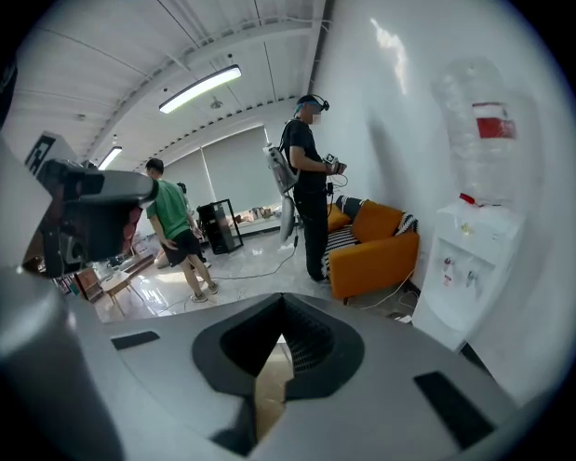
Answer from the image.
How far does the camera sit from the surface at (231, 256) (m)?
The depth is 2.538 metres.
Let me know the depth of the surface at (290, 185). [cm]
Approximately 104.7 centimetres.
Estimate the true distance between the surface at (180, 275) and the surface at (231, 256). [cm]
Around 102.8 centimetres.
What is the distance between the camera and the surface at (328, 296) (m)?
It's 1.191 metres away.
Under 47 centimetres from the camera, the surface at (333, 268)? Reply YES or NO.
NO
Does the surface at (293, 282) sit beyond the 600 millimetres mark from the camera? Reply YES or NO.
YES
